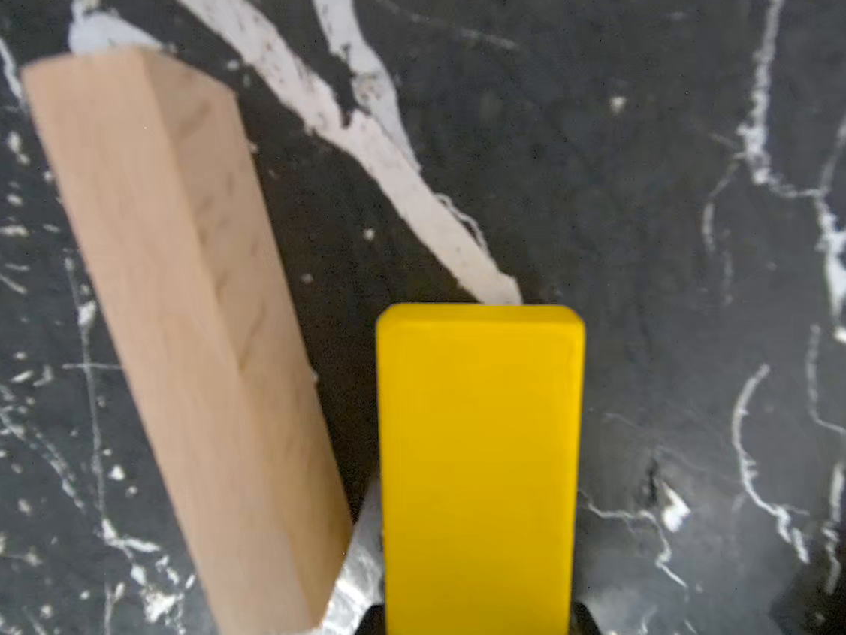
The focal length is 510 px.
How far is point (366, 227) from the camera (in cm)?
8.6
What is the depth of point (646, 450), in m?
0.10
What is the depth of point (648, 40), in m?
0.08
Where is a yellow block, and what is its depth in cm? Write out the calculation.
Location: (481, 370)
Opposite edges: (384, 545), (572, 545)
Size in pixels = 572 - 384 = 188 px
True size ≈ 2.7 cm
Distance = focal length · true size / size in pixels = 510 · 2.7 / 188 = 7.3 cm
